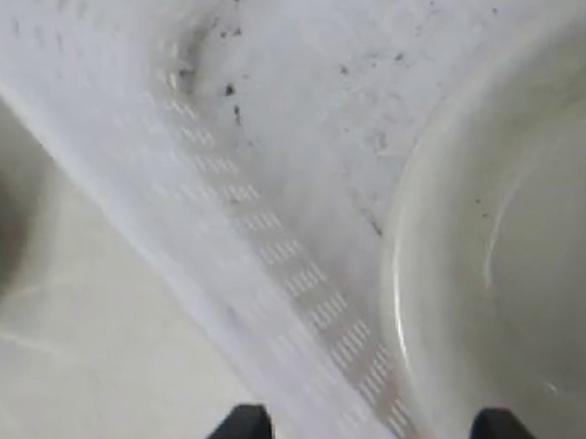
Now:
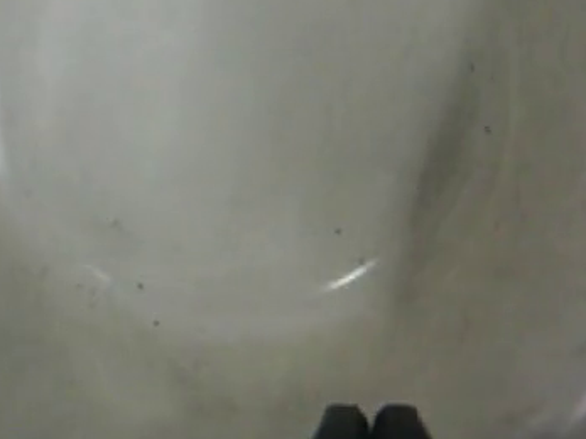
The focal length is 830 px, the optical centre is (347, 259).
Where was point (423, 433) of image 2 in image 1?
on the gripper
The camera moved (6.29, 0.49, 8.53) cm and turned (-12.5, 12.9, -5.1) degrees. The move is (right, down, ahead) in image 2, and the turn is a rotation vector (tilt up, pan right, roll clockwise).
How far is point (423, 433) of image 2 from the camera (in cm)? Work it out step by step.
Same point in image 1: it moves with the camera, so can't triangulate
Depth: about 11.0 cm
